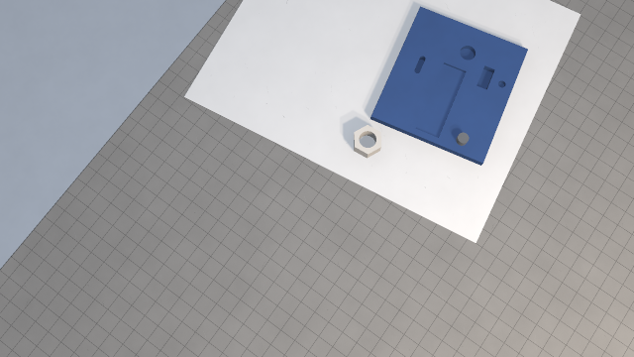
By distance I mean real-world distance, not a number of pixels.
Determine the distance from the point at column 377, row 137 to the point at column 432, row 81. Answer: 0.10 m
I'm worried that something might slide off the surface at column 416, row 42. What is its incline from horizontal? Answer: 0°
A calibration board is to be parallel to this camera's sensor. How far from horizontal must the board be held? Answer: 14°
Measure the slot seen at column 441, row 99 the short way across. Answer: 0.03 m
